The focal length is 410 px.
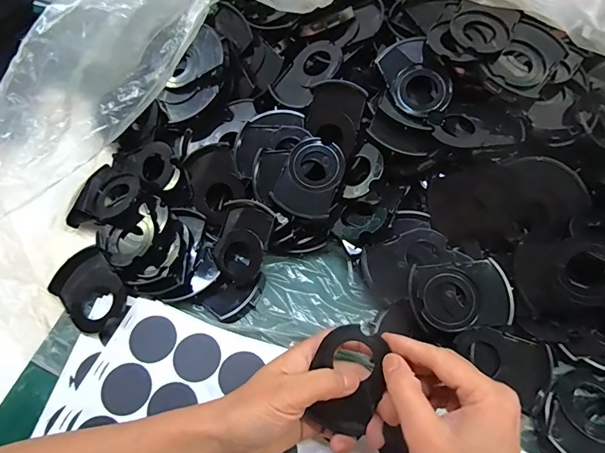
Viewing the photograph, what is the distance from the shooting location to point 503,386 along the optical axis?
251mm

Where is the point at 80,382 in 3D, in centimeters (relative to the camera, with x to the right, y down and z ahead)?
(-18.4, 12.9, 33.3)

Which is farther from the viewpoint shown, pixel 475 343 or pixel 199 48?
pixel 199 48

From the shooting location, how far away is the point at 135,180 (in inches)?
15.76

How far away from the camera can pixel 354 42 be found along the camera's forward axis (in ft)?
1.372

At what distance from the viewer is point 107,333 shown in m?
0.352

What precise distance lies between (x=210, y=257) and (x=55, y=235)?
0.150 m

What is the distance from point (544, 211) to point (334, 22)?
273 millimetres

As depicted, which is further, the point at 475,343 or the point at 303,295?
the point at 303,295

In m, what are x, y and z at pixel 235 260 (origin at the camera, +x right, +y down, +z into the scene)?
(-0.066, 0.034, 0.399)

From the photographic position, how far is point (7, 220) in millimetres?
334

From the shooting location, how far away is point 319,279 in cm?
39.3

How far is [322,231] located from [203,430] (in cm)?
20.0

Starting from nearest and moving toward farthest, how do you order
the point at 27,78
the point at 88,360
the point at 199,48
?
the point at 27,78, the point at 88,360, the point at 199,48

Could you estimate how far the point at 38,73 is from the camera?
305 millimetres

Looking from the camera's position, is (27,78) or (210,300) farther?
(210,300)

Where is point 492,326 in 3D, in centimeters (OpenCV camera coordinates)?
(15.7, 8.3, 34.7)

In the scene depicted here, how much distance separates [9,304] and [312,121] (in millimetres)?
317

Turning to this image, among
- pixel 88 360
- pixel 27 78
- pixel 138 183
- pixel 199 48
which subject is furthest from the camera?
pixel 199 48

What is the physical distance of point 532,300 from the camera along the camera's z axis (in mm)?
349

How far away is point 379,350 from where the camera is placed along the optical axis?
0.298m

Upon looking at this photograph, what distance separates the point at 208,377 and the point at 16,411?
155 mm

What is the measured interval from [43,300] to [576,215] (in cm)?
46.2
